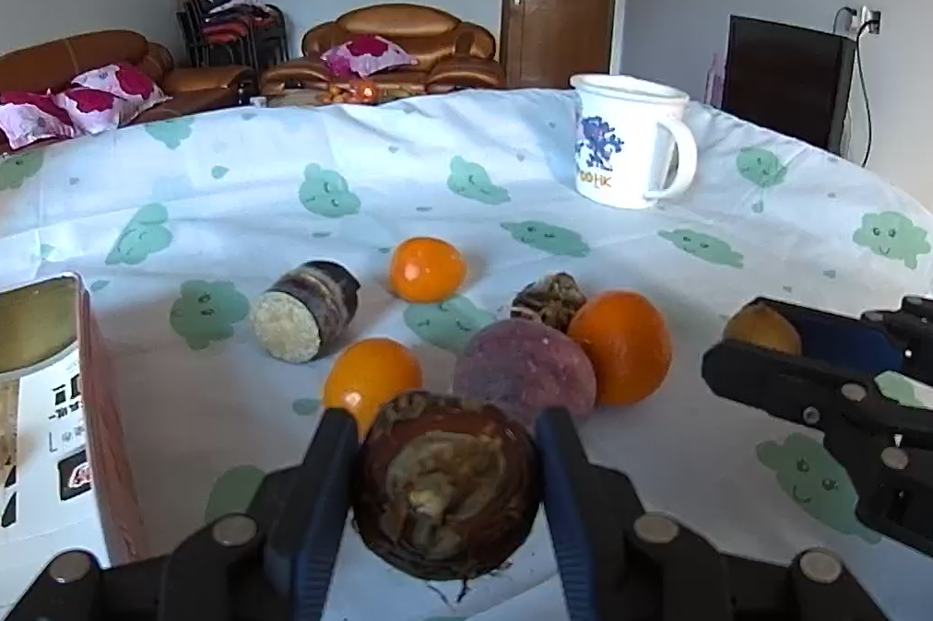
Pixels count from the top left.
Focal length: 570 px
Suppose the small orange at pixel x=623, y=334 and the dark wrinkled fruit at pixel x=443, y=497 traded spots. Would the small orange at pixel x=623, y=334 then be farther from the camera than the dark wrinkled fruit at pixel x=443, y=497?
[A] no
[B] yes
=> A
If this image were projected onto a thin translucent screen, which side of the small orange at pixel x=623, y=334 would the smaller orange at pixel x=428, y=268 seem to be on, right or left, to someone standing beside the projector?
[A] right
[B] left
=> B
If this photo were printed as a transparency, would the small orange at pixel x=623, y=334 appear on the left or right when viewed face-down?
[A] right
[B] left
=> B
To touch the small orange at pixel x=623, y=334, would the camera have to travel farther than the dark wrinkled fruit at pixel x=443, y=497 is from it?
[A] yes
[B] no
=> A
